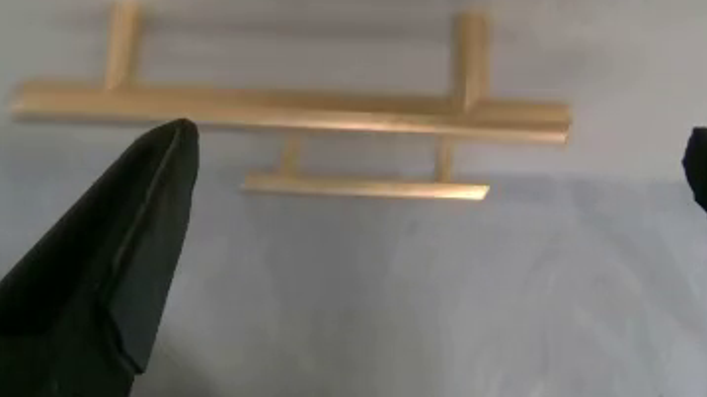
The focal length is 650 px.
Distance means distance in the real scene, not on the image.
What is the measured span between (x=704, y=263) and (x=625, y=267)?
0.069 metres

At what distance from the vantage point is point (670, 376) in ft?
1.770

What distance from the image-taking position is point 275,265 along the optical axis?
579mm

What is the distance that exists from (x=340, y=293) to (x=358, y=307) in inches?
0.77

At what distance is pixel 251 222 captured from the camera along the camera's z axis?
0.586 meters

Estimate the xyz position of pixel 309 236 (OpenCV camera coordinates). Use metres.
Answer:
(-0.038, 0.032, 0.579)

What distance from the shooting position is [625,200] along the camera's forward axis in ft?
1.825

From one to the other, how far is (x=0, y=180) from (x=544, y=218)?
493 mm

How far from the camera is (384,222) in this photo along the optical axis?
57.5 cm

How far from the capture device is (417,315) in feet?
1.850

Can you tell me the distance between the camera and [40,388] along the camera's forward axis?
0.081 meters

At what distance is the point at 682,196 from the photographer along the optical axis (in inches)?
21.78

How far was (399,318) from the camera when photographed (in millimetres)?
565

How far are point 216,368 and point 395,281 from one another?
17.1 centimetres

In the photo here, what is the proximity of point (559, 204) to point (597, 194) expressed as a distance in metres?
0.035

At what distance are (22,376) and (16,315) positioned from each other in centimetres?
1.4

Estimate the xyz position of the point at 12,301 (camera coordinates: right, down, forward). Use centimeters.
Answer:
(-4.7, 1.4, 9.4)

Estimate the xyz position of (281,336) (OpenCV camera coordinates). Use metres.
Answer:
(-0.061, 0.119, 0.574)
